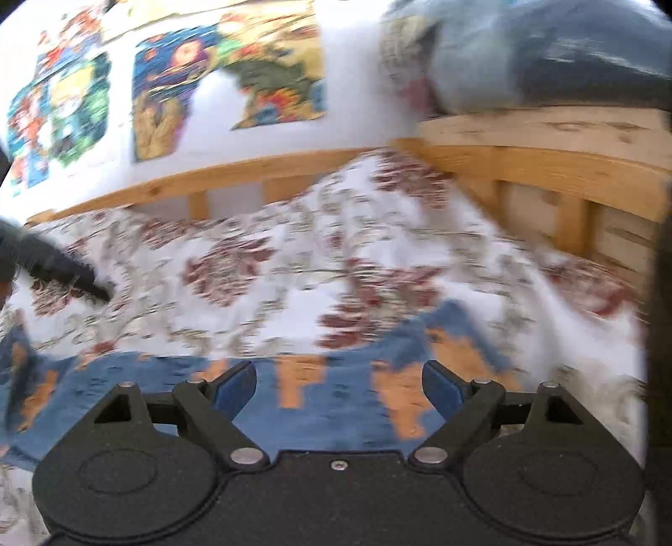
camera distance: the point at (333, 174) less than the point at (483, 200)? nope
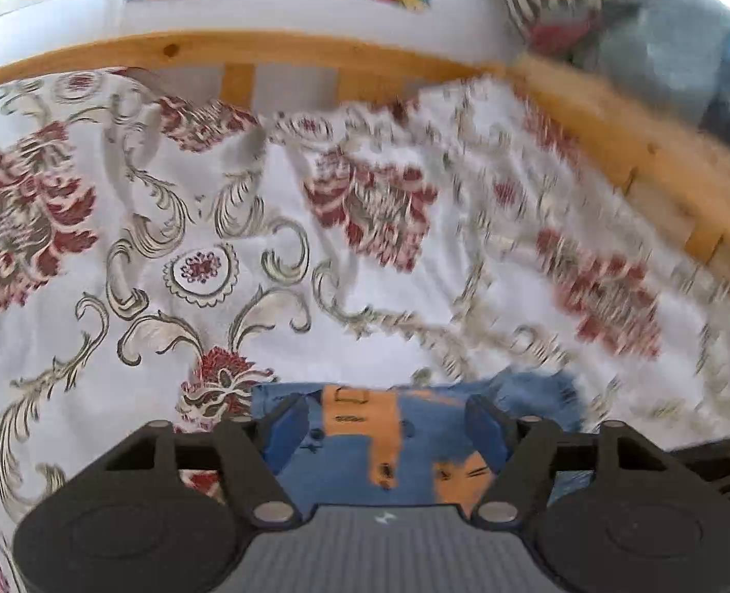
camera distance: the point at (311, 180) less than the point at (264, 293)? nope
